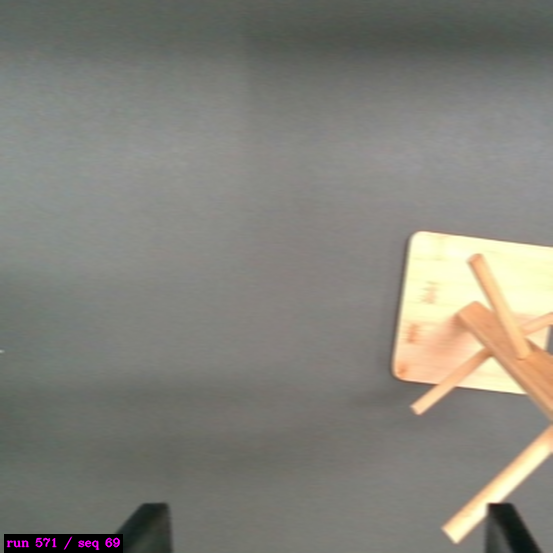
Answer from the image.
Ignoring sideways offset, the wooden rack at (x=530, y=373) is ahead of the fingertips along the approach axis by 7 inches.
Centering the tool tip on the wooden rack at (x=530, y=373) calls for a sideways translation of 5 inches to the right.
